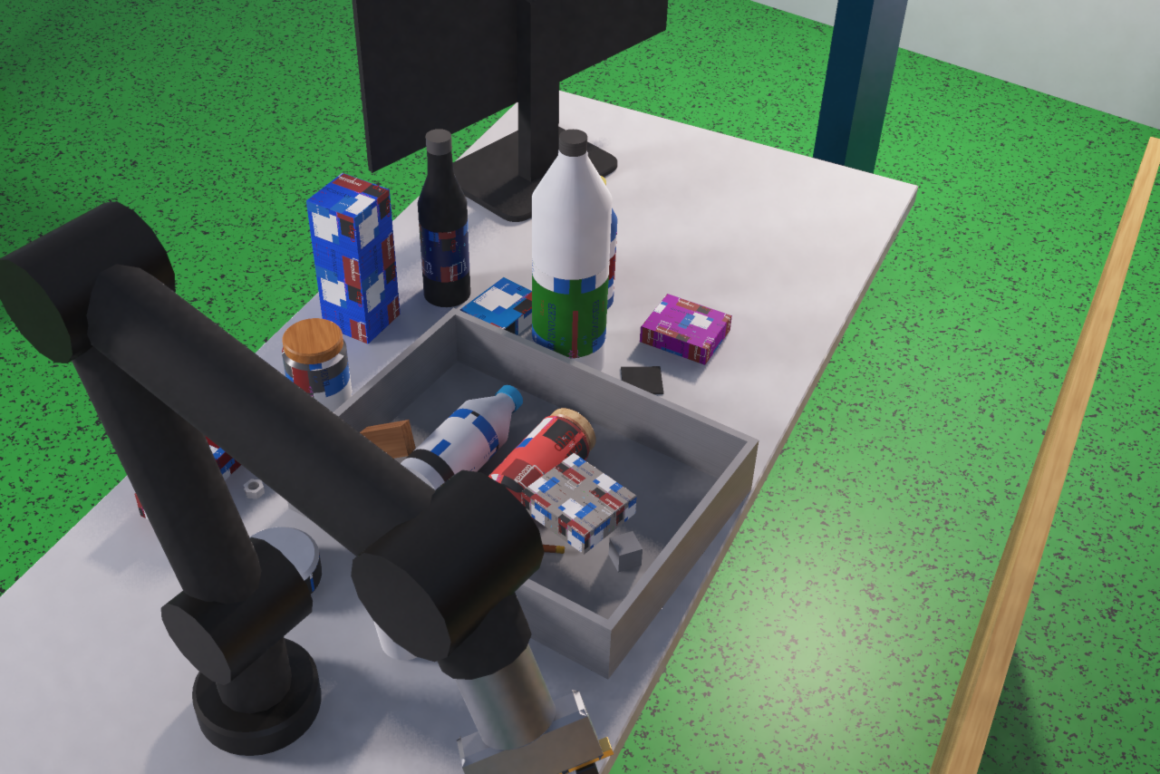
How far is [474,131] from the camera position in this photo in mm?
3443

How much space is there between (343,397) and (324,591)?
240 mm

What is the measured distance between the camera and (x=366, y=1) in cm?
153.9

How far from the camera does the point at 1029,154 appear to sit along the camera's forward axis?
11.225 feet

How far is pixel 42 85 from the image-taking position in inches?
140.47

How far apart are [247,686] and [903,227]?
2.354 m

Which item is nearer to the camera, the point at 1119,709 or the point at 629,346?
the point at 629,346

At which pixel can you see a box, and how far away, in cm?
(503, 306), 164.5 cm

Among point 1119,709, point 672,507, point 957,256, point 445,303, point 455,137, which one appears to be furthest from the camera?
point 455,137

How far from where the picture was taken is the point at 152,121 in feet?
11.298

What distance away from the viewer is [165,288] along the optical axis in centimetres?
95.7

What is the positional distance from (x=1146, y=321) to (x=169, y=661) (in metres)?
2.354

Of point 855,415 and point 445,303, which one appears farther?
point 855,415

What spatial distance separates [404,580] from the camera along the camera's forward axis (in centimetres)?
82.3

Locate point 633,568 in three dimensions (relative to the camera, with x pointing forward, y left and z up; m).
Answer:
(1.368, -0.054, -0.186)

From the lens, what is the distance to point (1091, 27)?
348.6 centimetres

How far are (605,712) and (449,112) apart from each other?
2.766 feet

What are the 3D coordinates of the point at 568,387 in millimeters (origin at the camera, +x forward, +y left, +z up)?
(1517, 13, -1)
